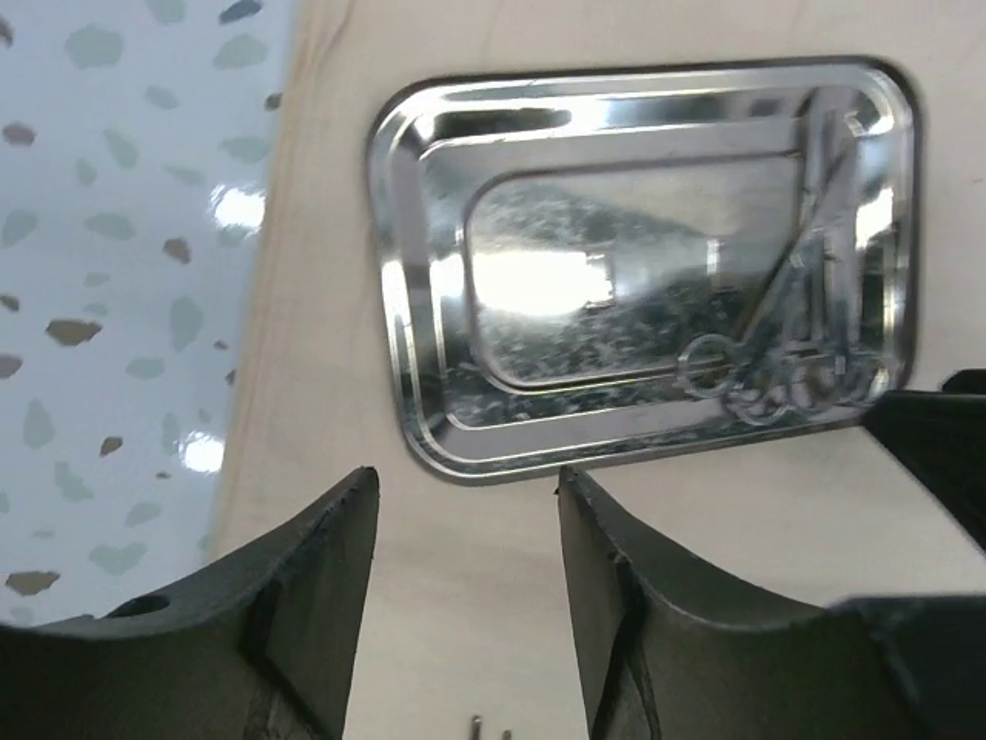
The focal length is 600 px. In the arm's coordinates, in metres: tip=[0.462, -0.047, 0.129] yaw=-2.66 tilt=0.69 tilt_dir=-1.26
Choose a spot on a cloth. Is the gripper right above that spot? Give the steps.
Cloth: pixel (332, 309)
Where the gripper would land: (442, 390)
Offset right in the picture ≈ -0.045 m
Offset up in the picture ≈ 0.035 m
Picture right, in the arm's axes = (cos(yaw), sin(yaw)) = (cos(-2.66), sin(-2.66)) = (-0.886, -0.463)
Picture up, in the arm's axes = (-sin(yaw), cos(yaw)) = (0.463, -0.886)
Move = offset right · picture right + offset up · picture up = -0.045 · (-0.886, -0.463) + 0.035 · (0.463, -0.886) = (0.056, -0.010) m
Goal = tip + move = (0.462, -0.047) + (0.056, -0.010) = (0.518, -0.057) m
Length of the move = √(0.056² + (-0.010)²) = 0.057 m
Lined up (within 0.02 m)? 0.057 ≥ 0.02, so no
